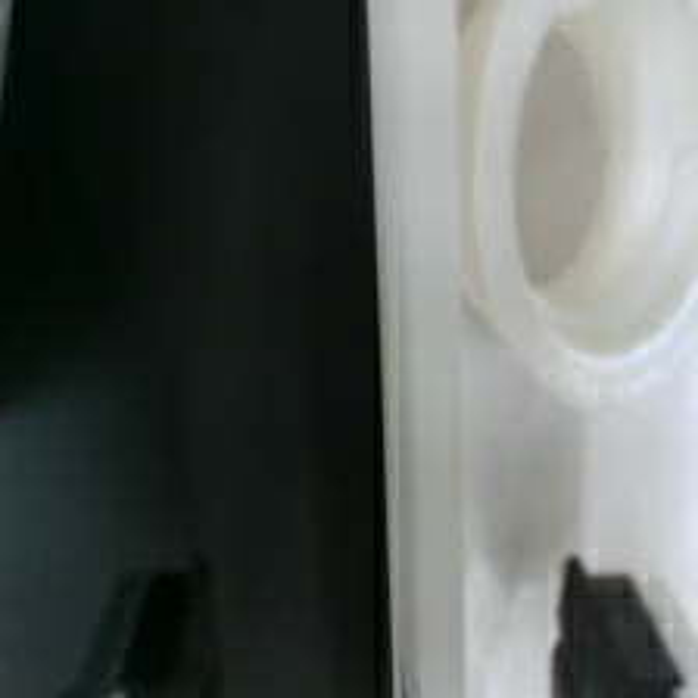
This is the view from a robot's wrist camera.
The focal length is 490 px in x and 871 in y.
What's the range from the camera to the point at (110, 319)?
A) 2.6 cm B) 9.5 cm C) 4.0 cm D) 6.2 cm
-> B
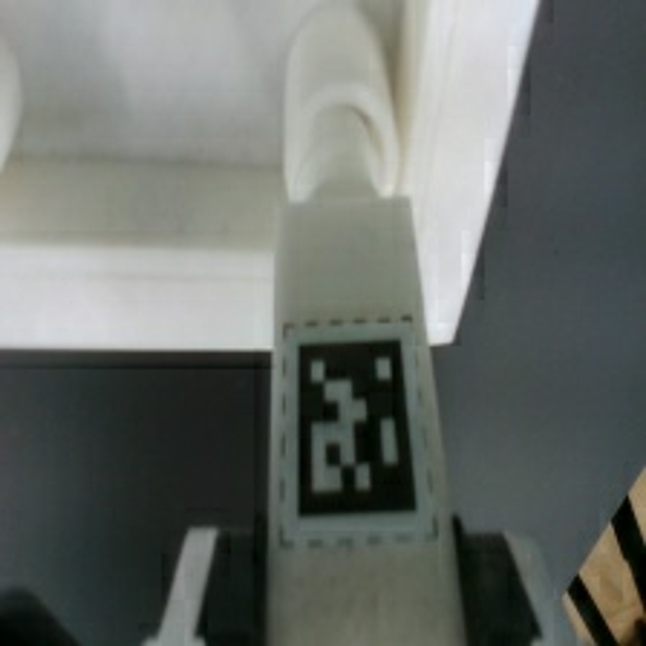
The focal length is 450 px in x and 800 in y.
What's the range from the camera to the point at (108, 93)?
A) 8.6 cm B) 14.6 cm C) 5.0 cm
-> B
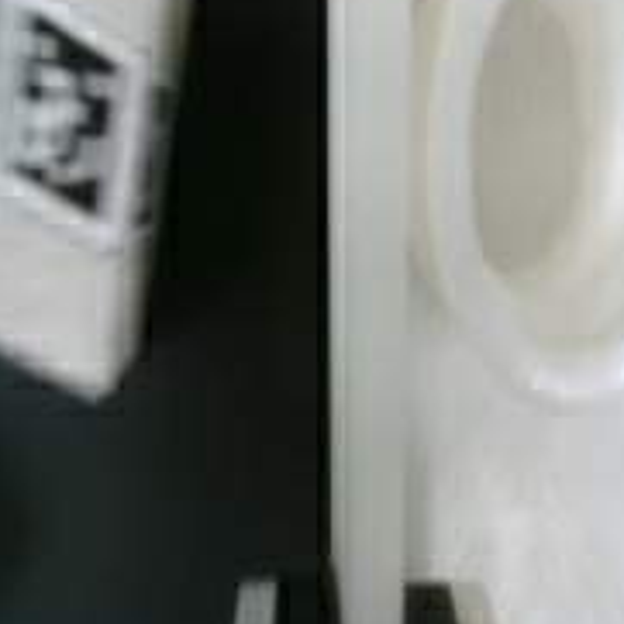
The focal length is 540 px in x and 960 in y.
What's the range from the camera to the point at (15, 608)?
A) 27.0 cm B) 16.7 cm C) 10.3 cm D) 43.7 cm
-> B
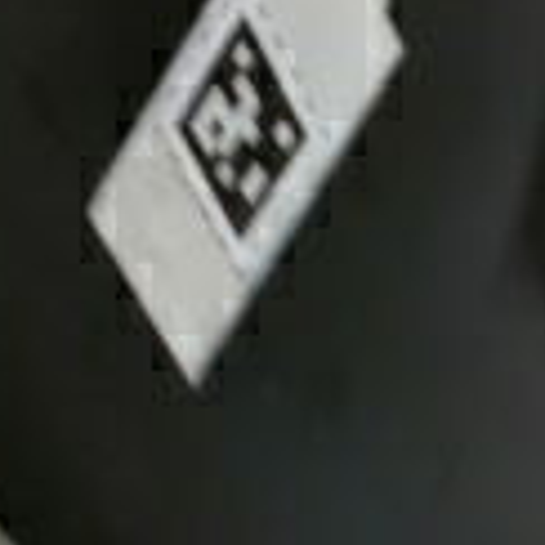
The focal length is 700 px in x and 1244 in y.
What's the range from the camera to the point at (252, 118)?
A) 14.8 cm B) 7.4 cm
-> A
